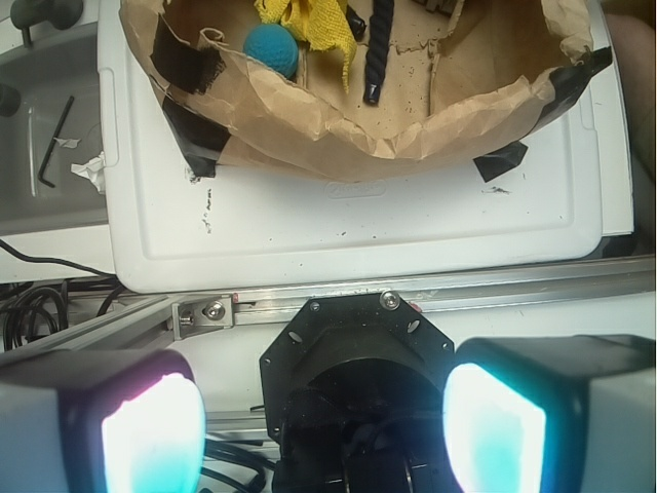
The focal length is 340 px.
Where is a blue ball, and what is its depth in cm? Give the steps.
Pixel: (271, 49)
Endpoints: (250, 32), (297, 60)
Apparent size = √((297 − 250)² + (60 − 32)²) = 55 px
True size ≈ 3.8 cm
Distance = focal length × true size / apparent size = 340 × 3.8 / 55 = 23.5 cm
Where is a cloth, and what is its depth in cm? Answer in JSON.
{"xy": [308, 23], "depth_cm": 23.7}
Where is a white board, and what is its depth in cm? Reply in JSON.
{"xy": [358, 222], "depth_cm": 27.3}
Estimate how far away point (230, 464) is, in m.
0.266
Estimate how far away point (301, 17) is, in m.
0.245
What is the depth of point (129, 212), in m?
0.278
